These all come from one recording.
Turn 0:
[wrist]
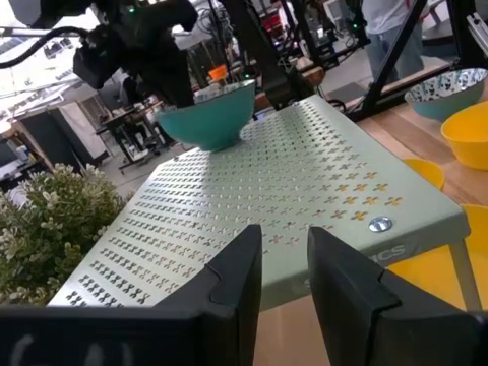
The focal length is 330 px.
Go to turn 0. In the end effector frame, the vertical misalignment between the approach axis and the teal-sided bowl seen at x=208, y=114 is 0.5 inches up.
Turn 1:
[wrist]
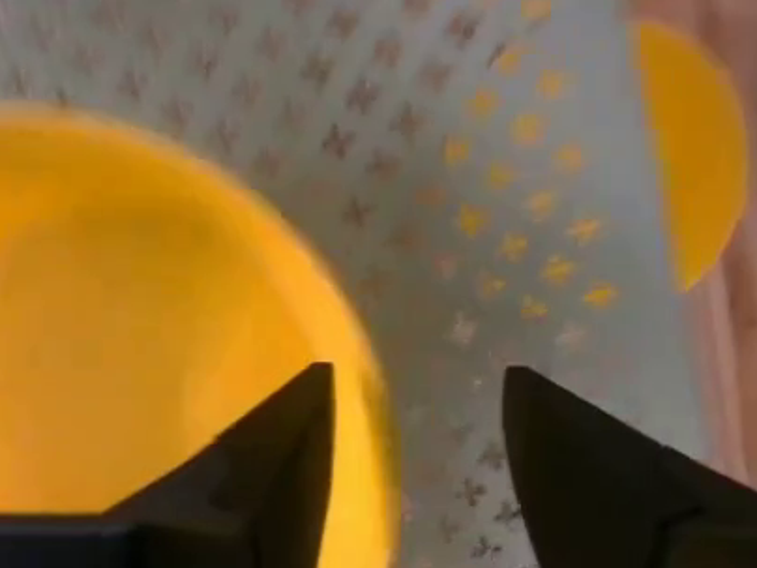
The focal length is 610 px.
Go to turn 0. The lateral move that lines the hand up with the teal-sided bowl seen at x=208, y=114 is 2.4 inches left.
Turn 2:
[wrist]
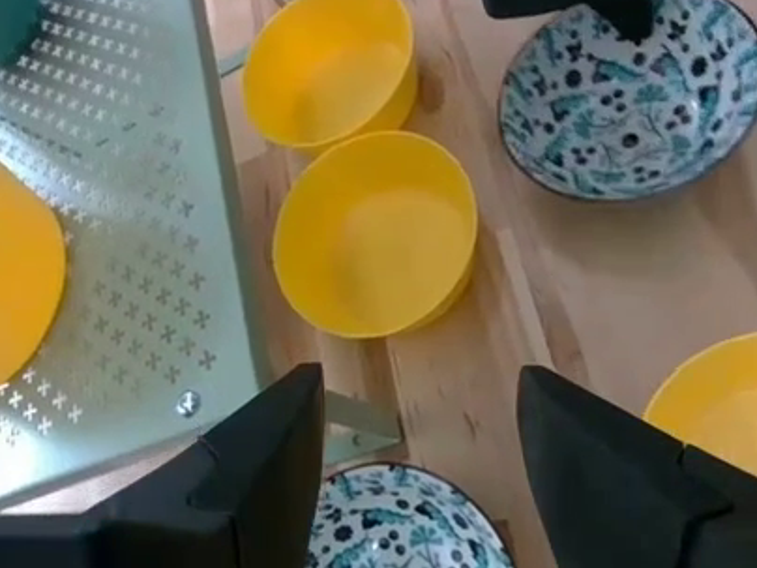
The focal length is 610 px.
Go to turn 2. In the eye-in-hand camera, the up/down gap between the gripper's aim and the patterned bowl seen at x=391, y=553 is 7.0 inches down.
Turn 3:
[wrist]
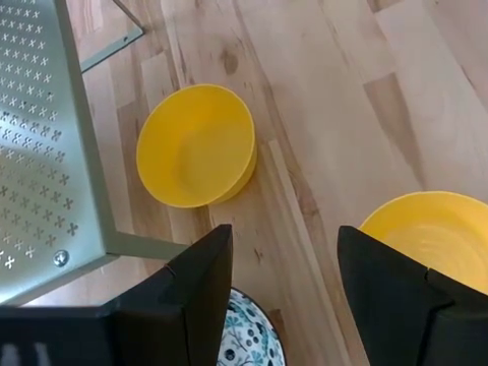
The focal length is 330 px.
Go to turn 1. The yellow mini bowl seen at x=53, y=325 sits 3.5 inches from the gripper's fingertips.
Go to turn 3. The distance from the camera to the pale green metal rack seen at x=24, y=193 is 7.8 inches.
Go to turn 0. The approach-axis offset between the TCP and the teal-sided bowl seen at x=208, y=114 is 8.5 inches.
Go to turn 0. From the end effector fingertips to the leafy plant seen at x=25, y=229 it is 12.2 inches.
